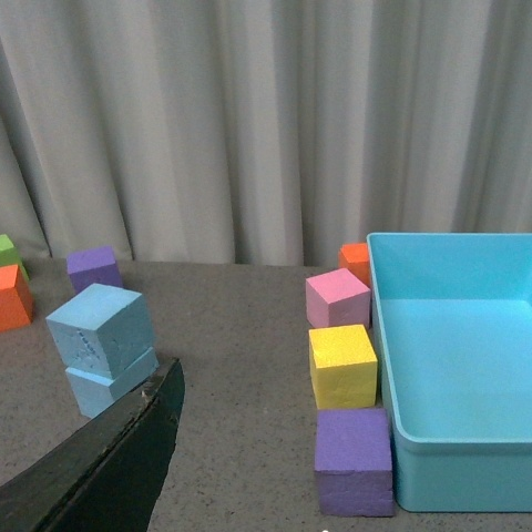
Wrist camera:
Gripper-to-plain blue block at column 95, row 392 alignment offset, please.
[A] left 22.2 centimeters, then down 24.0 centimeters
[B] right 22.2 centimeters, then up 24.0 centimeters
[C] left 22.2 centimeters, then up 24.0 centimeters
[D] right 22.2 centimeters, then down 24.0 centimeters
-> A
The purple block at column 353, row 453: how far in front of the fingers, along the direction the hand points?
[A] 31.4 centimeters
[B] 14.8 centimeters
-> B
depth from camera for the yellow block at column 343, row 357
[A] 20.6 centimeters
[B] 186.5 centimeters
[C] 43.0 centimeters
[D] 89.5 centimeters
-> C
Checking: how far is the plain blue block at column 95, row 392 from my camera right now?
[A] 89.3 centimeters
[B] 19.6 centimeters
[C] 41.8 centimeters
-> C
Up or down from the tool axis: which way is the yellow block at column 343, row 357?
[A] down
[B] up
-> A
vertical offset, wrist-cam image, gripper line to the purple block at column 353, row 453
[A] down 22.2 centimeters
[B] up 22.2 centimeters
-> A
